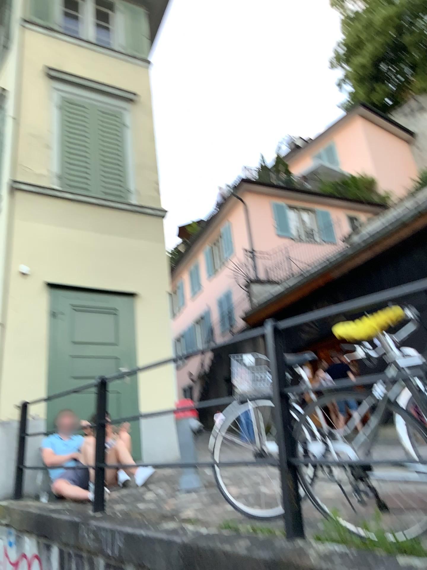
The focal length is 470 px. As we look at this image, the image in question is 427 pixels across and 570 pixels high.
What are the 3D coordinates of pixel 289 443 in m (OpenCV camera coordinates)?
(0.45, 0.97, 2.79)

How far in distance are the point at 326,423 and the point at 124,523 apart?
1.33 m

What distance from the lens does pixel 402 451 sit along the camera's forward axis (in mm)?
2623

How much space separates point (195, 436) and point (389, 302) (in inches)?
103

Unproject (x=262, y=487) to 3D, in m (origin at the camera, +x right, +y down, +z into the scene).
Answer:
(0.39, 1.62, 3.68)

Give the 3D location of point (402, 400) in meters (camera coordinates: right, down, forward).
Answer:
(0.76, 0.48, 1.89)

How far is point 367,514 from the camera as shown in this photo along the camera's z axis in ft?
8.74

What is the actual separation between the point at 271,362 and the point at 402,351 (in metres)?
1.13

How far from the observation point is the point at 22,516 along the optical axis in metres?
3.77

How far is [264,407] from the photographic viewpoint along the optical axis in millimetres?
2977

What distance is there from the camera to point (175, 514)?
11.7 feet

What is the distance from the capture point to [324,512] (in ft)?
6.88

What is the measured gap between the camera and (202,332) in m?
2.74

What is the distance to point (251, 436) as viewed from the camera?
2.97 m

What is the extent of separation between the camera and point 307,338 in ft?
7.27
